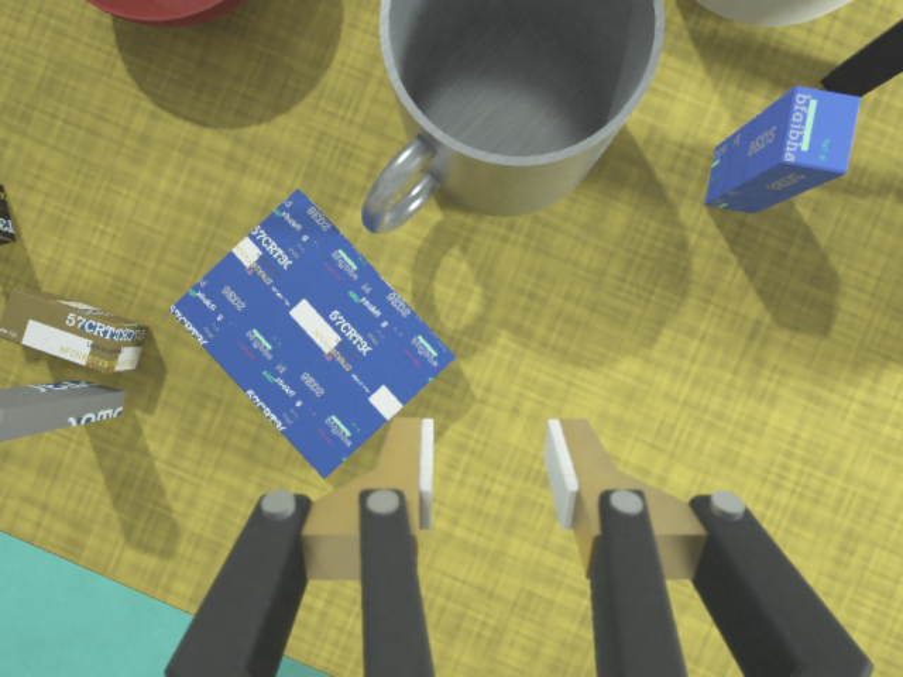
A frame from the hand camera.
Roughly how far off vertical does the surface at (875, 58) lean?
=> 0°.
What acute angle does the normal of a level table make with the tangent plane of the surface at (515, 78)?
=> 90°.
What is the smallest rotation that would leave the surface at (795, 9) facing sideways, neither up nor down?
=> 11°.
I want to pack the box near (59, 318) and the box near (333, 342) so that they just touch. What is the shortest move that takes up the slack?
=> 0.9 inches.
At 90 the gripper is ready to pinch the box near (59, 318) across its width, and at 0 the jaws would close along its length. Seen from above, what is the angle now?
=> 18°.
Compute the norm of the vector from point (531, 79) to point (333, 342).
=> 6.0 inches.
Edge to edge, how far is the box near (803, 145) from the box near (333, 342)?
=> 5.4 inches.
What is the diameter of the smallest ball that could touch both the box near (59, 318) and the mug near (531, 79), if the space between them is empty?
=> 4.7 inches.
